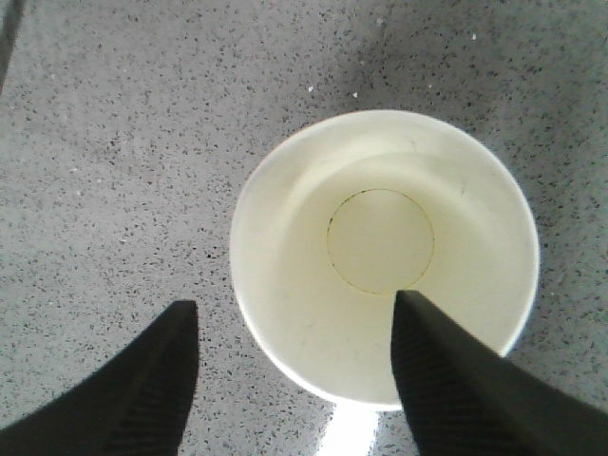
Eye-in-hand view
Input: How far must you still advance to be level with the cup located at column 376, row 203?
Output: 0.144 m
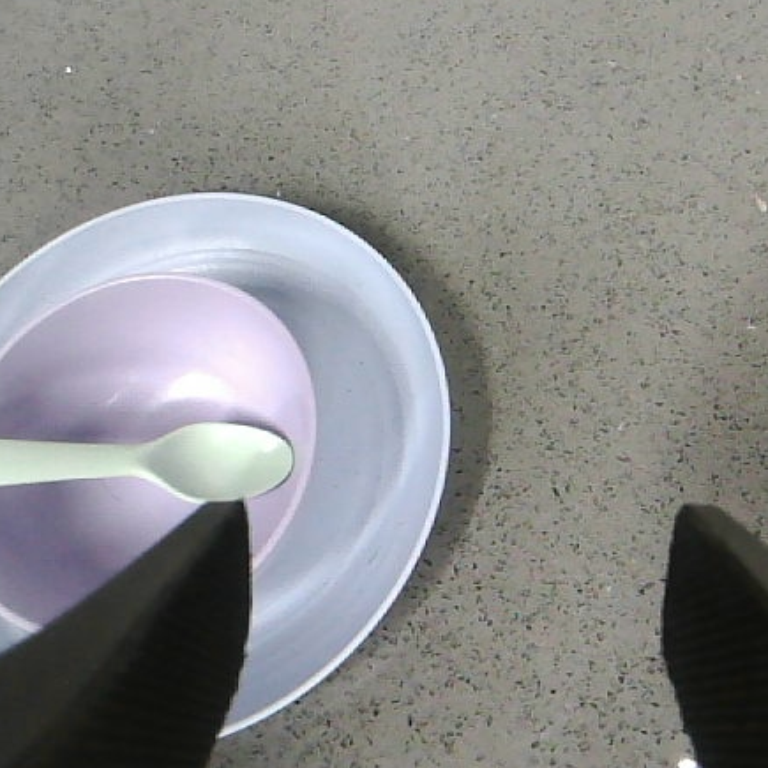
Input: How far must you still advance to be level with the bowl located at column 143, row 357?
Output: 0.233 m
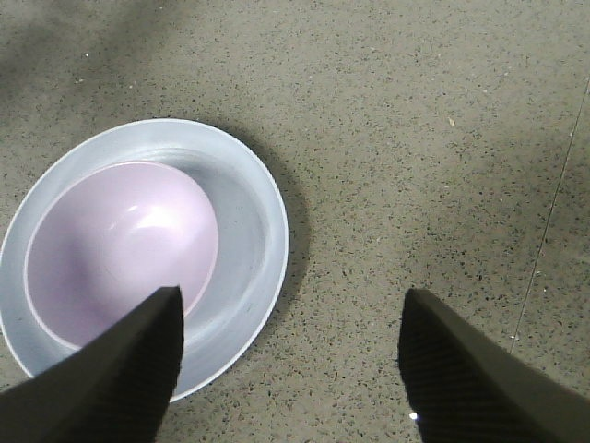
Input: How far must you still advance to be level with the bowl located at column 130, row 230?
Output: 0.237 m
